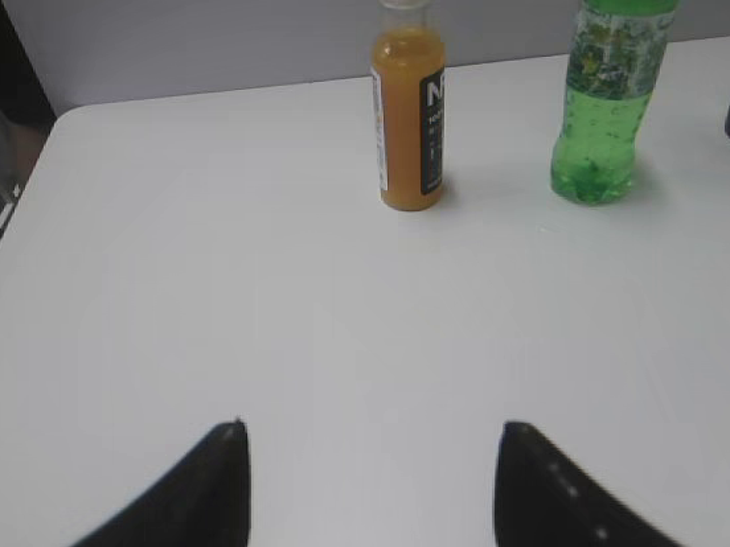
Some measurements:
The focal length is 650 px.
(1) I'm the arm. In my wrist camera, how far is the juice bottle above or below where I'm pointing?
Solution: Approximately 3.7 centimetres up.
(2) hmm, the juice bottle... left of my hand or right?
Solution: right
